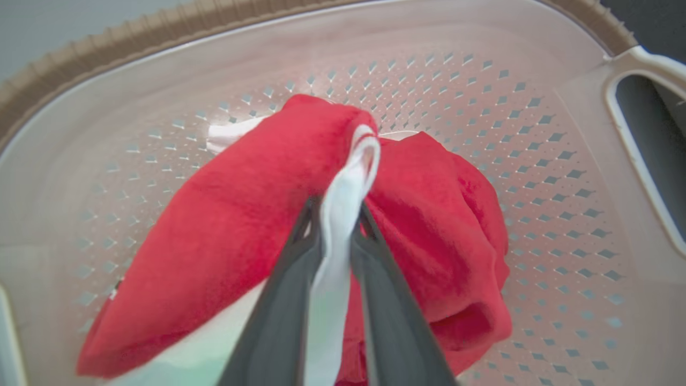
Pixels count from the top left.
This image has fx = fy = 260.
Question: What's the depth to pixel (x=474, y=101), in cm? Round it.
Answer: 17 cm

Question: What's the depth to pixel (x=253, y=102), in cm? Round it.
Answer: 14 cm

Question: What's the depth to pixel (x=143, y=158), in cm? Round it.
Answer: 14 cm

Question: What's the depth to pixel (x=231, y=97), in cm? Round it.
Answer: 13 cm

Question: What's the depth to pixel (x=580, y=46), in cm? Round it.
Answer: 12 cm

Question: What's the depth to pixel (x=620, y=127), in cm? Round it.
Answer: 12 cm

